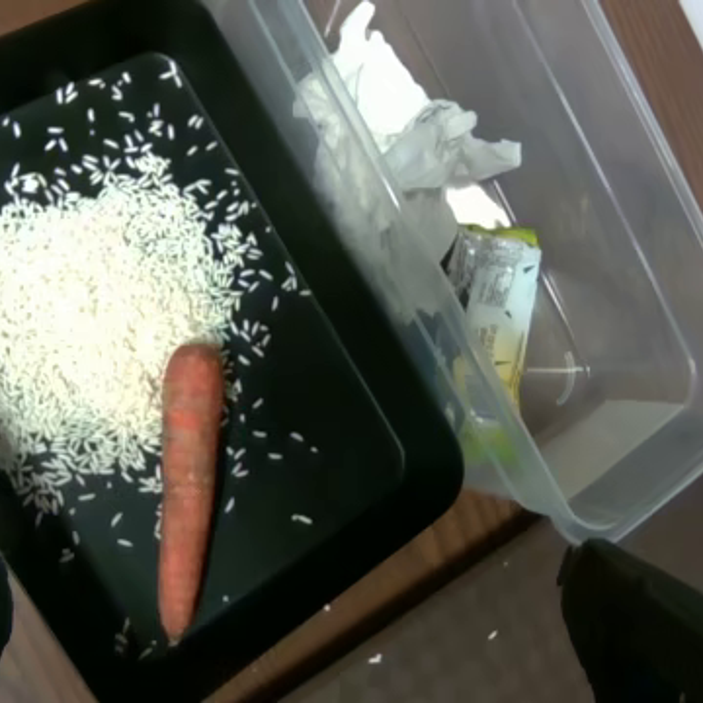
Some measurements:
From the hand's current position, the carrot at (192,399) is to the left.
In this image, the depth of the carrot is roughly 273mm.
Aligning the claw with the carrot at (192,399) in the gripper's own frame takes 38mm to the left and 66mm down.
